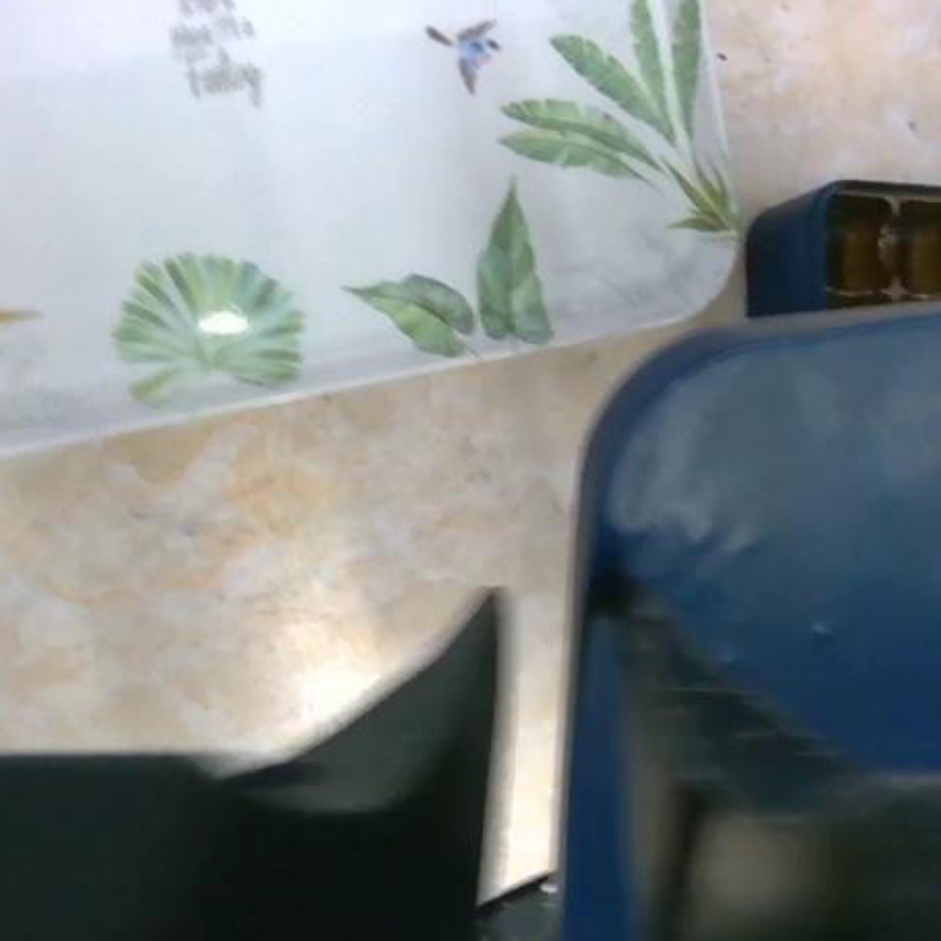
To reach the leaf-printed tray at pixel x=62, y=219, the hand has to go left.
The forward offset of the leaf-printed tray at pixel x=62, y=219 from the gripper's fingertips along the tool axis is 8 inches.
